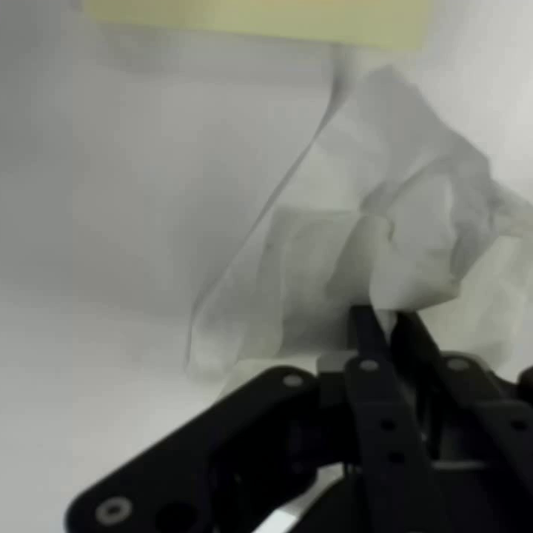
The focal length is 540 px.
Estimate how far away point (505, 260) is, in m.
0.156
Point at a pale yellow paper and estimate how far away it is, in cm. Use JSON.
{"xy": [379, 23], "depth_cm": 12.6}
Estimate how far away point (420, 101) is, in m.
0.144
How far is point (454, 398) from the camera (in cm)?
11.4
